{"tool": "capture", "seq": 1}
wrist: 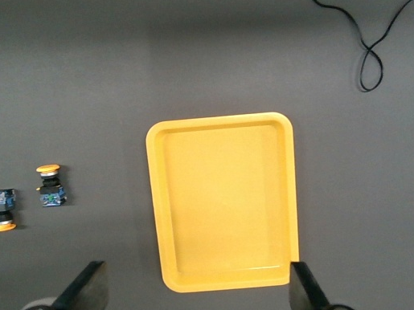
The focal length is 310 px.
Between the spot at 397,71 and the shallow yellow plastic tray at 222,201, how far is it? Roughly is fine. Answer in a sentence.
A straight line from the shallow yellow plastic tray at 222,201 to the spot at 397,71 would be 406 mm long.
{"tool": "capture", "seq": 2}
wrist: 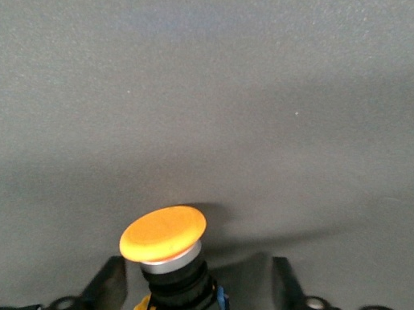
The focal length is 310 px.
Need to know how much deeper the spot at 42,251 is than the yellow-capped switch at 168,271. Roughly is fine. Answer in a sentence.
The spot at 42,251 is farther from the camera than the yellow-capped switch at 168,271 by 31 mm.
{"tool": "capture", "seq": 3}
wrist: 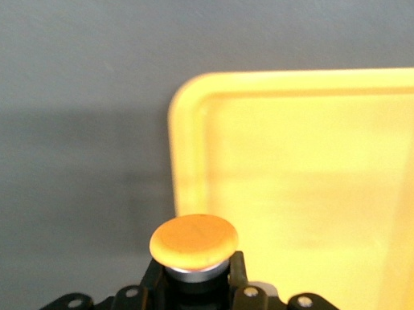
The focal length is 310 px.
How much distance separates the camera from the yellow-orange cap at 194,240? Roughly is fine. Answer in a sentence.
The estimated depth of the yellow-orange cap at 194,240 from the camera is 133 mm.
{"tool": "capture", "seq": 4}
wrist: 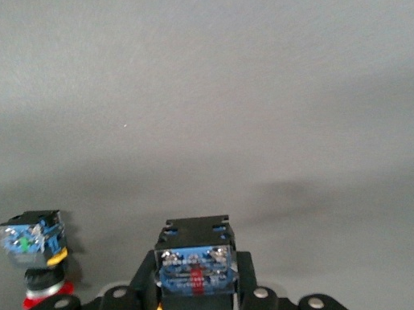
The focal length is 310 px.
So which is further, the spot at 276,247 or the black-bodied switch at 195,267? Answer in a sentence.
Given the spot at 276,247 and the black-bodied switch at 195,267, the farther one from the lens is the spot at 276,247.
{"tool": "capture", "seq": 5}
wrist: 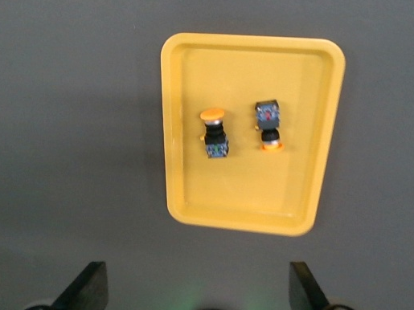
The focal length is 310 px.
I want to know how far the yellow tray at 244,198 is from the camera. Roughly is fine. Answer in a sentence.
The yellow tray at 244,198 has a depth from the camera of 575 mm.
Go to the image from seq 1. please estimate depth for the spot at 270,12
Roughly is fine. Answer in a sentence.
The estimated depth of the spot at 270,12 from the camera is 563 mm.
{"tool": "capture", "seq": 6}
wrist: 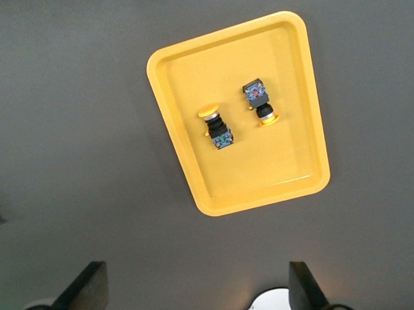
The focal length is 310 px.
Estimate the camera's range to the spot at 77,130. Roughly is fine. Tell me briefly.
The spot at 77,130 sits 603 mm from the camera.
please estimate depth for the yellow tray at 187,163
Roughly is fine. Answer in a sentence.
Relative to the camera, the yellow tray at 187,163 sits at a depth of 591 mm.
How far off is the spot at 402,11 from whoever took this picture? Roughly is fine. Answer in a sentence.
In this image, the depth of the spot at 402,11 is roughly 495 mm.
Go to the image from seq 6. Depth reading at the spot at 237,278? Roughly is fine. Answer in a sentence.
The z-distance from the camera to the spot at 237,278 is 730 mm.
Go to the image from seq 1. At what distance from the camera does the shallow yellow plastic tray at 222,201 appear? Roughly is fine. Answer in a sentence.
The camera's distance to the shallow yellow plastic tray at 222,201 comes out to 605 mm.
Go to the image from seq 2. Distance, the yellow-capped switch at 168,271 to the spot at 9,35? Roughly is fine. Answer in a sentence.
The direct distance between the yellow-capped switch at 168,271 and the spot at 9,35 works out to 127 mm.
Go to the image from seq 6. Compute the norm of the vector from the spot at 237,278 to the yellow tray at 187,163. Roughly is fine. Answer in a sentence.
From the spot at 237,278 to the yellow tray at 187,163 it is 329 mm.
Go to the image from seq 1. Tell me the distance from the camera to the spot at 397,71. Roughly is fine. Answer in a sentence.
The camera sees the spot at 397,71 at a depth of 566 mm.
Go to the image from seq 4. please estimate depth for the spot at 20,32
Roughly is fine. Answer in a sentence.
Looking through the camera, the spot at 20,32 is about 231 mm away.
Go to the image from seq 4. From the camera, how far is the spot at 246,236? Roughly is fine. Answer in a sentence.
From the lens, the spot at 246,236 is about 250 mm away.
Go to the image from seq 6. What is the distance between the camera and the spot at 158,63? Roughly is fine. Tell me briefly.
The spot at 158,63 is at a depth of 520 mm.
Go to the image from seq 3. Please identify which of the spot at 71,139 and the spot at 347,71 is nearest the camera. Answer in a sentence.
Of the spot at 71,139 and the spot at 347,71, the camera is closer to the spot at 347,71.
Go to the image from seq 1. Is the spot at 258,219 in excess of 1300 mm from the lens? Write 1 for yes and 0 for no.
0
